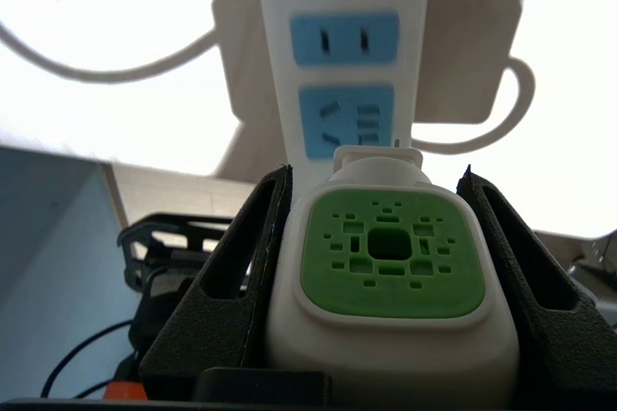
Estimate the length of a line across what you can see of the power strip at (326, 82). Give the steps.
Actual size ~ 4.9 cm
Endpoints: (274, 82), (417, 82)
Size in pixels = 417 - 274 = 143 px
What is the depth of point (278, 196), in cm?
10.6
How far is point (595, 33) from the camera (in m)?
0.156
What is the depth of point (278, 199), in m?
0.105
